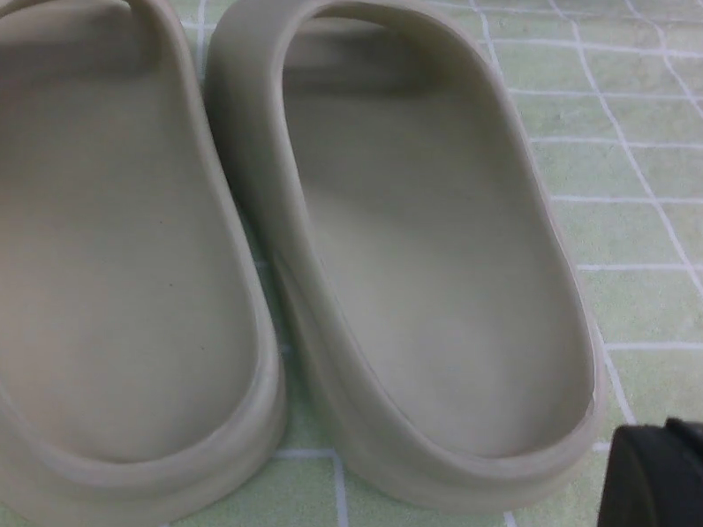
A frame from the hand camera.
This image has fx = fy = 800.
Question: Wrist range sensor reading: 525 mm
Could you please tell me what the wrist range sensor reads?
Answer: The wrist range sensor reads 525 mm.

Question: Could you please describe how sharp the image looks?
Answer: Slightly soft and grainy

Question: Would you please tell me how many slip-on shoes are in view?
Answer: There are two slip-on shoes in view.

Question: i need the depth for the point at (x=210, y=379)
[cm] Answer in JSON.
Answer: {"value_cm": 22.0}

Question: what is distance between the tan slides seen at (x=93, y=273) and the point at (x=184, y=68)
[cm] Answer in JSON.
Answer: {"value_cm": 7.6}

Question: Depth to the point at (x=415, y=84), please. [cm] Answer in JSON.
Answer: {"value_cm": 31.7}

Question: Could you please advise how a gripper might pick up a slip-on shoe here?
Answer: Pinch its raised rim gently

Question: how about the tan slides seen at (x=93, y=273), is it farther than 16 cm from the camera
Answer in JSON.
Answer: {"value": true}

